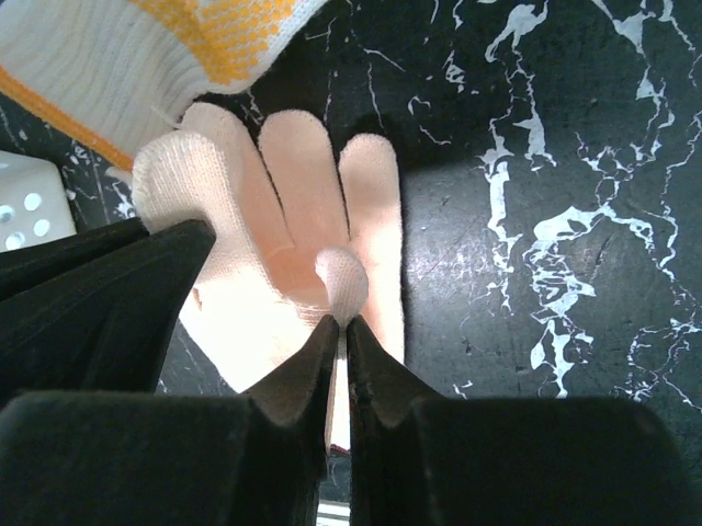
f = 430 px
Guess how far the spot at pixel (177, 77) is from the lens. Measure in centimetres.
17.8

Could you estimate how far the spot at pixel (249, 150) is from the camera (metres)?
0.180

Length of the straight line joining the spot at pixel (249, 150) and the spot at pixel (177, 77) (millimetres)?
43

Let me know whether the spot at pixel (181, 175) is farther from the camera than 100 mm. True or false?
True

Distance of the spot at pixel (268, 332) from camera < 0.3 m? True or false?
True

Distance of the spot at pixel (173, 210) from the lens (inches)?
5.4

